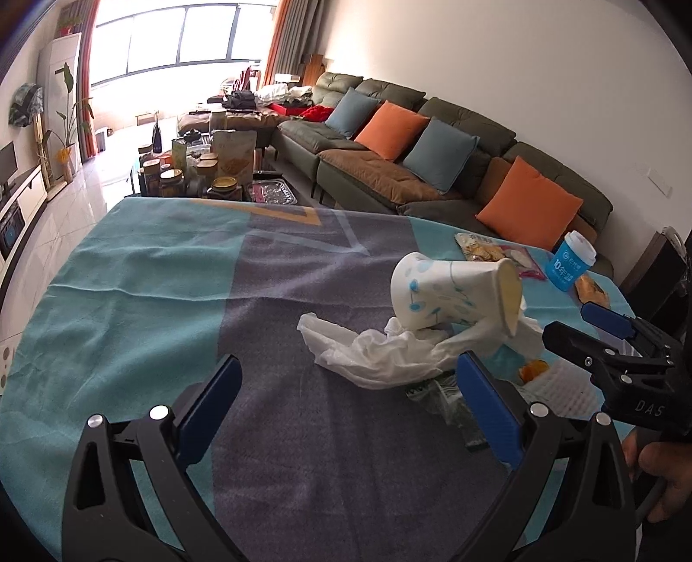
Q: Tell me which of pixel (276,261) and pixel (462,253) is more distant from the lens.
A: Pixel (462,253).
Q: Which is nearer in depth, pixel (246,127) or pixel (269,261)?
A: Pixel (269,261).
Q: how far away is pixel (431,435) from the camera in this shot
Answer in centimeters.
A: Approx. 12.9 centimetres.
